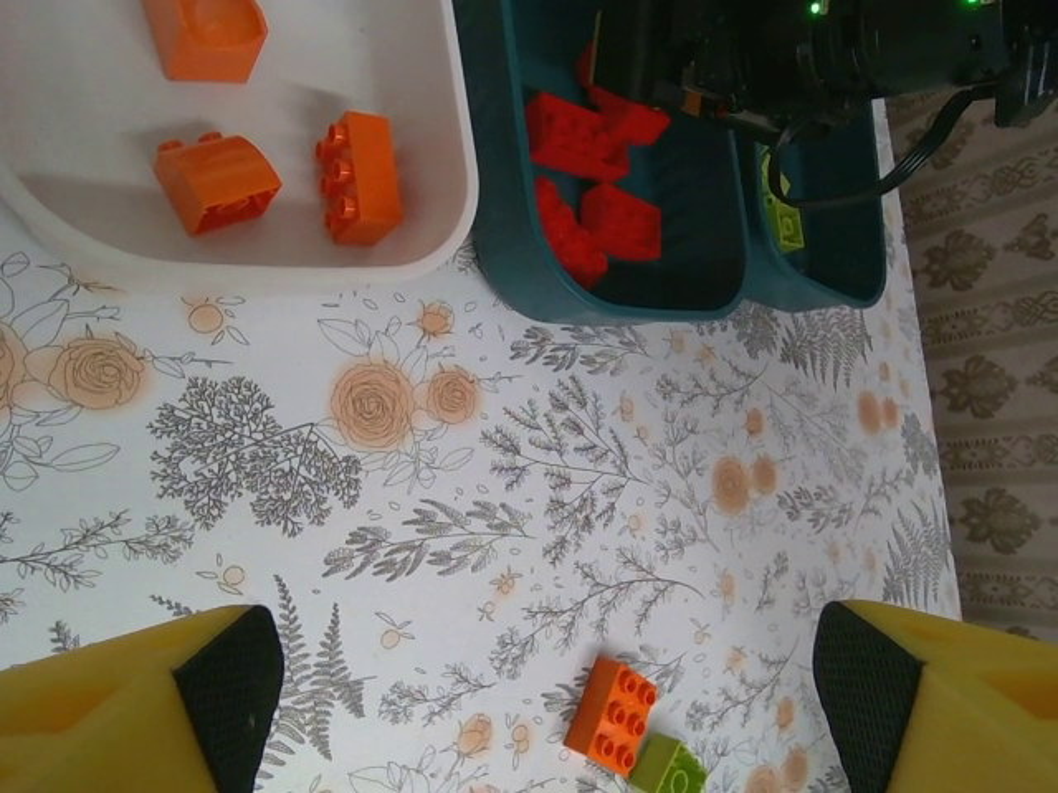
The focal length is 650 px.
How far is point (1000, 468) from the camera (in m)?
0.663
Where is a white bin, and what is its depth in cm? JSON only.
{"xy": [420, 248], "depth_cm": 25.9}
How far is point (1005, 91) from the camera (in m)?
0.224
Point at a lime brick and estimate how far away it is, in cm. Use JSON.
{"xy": [668, 764], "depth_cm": 34.2}
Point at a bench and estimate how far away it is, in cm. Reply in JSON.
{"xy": [498, 465], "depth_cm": 33.0}
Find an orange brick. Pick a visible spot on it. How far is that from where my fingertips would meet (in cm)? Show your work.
Where the fingertips would meet: pixel (547, 633), depth ~ 9.4 cm
Orange brick: pixel (612, 709), depth ~ 32.5 cm
Ahead = object depth - fingertip depth = 32.5 - 9.4 = 23.1 cm
Right of the fingertips ~ 3.8 cm
Down from the fingertips ~ 12.4 cm
Straight-line distance = sqrt(ahead**2 + right**2 + down**2) = sqrt(23.1**2 + 3.8**2 + 12.4**2) = 26.5 cm
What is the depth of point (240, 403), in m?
0.260
